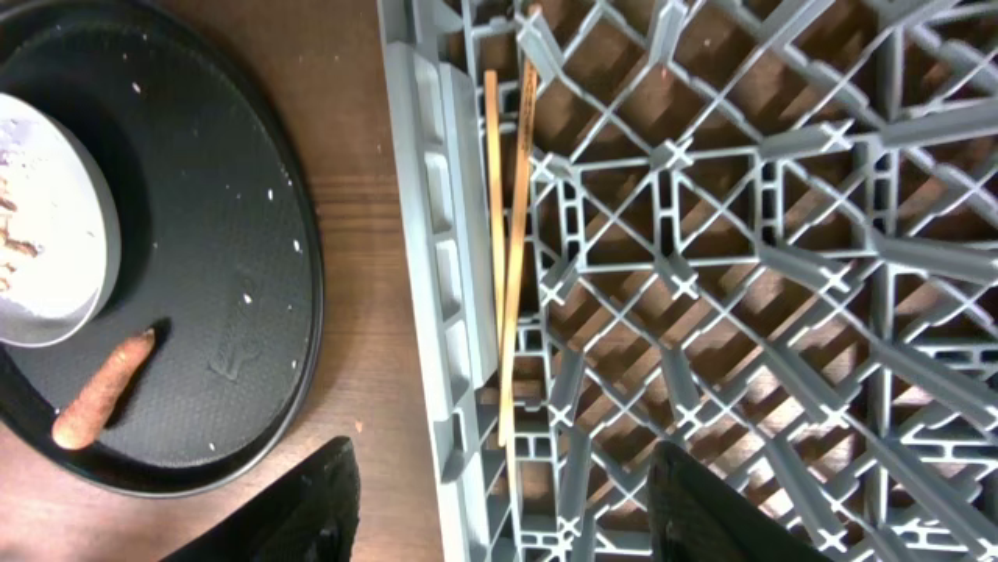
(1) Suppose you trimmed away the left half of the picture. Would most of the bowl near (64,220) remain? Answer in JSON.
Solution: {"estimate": "no"}
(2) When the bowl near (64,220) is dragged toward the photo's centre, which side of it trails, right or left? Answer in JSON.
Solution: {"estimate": "left"}
